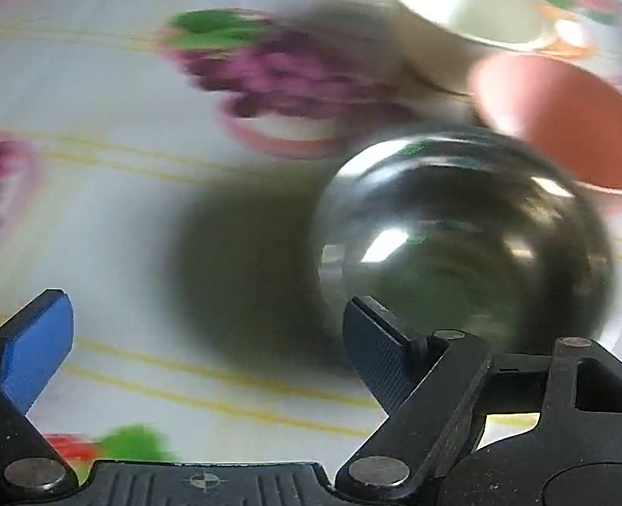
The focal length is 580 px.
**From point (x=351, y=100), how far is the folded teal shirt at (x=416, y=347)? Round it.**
not in the image

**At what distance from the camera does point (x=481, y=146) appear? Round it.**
roughly 26 cm

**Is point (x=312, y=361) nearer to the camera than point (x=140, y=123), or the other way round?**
point (x=312, y=361)

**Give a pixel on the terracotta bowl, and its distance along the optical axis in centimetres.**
(x=571, y=120), 32 cm

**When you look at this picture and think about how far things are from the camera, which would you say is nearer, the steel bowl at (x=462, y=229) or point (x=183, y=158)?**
the steel bowl at (x=462, y=229)

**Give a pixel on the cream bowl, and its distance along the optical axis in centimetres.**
(x=470, y=19), 40 cm

